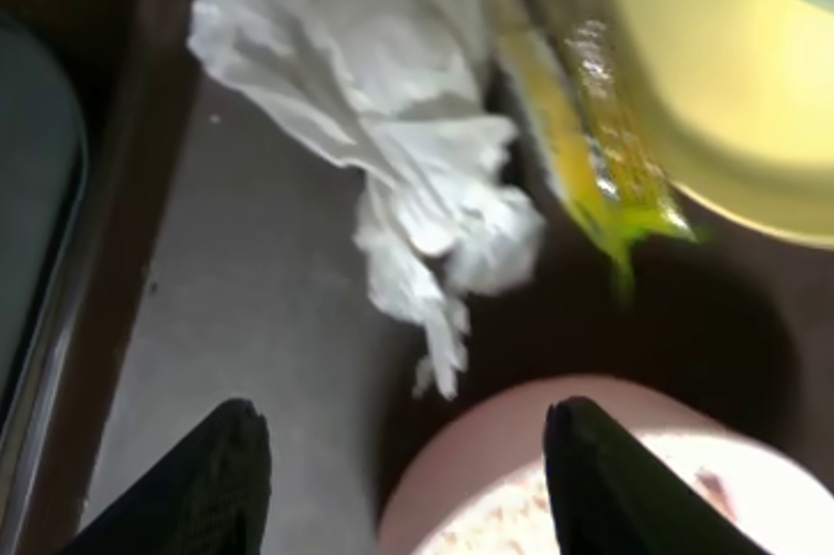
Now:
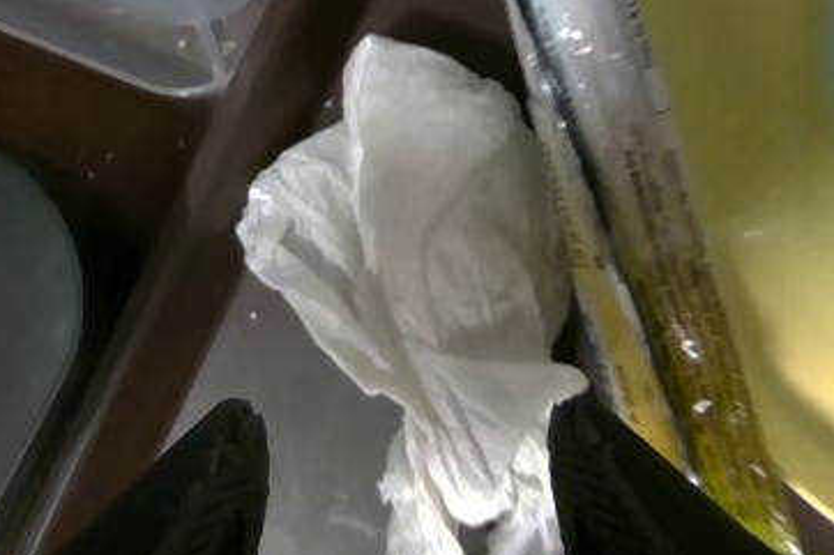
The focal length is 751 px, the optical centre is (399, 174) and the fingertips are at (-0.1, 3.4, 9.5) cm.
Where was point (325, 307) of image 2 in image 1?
[288, 98]
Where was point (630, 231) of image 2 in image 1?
out of view
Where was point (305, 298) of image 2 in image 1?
[267, 92]
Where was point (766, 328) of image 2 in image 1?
[650, 65]
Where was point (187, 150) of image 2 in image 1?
out of view
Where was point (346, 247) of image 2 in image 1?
[295, 44]
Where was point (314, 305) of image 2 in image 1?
[277, 97]
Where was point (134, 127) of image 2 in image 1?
out of view
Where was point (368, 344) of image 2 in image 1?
[331, 124]
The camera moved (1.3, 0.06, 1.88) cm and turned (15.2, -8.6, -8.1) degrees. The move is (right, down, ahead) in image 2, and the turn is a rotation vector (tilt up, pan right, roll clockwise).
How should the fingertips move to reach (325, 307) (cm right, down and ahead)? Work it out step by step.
Match in image 1: (288, 98)
Lens distortion: small
With the camera's turn undone = (288, 98) rotated by (-15.2, 8.6, 8.1) degrees = (399, 291)
Shift in x = 399 - 325 = 74 px
Pixels from centre = 399 - 399 = 0 px
Depth = (focal length * move right - pixels from centre * move ahead) / shift = (751 * 1.3 - 0 * 1.88) / 74 = (976.3 - 0) / 74 = 976.3 / 74 = 13.2 cm
Right of the camera = (x - centre x) * depth / focal length = (325 - 399) * 13.2 / 751 = -1.3 cm
Down from the camera = (y - centre y) * depth / focal length = (307 - 174) * 13.2 / 751 = 2.3 cm
From the fingertips = (right, down, depth) - fingertips = (-1.3, 2.3, 13.2) - (-0.1, 3.4, 9.5) = (-1.2, -1.1, 3.7) cm
Would closing now pinch that exact spot? no
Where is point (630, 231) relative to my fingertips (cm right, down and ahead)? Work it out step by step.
Match in image 1: out of view, so can't triangulate
Depth by eye ~ 10.8 cm
Right of the camera = (x - centre x) * depth / focal length = (630 - 399) * 10.8 / 751 = 3.3 cm
Down from the camera = (y - centre y) * depth / focal length = (231 - 174) * 10.8 / 751 = 0.8 cm
From the fingertips = (right, down, depth) - fingertips = (3.3, 0.8, 10.8) - (-0.1, 3.4, 9.5) = (3.4, -2.6, 1.3) cm
Would closing now pinch that exact spot? no
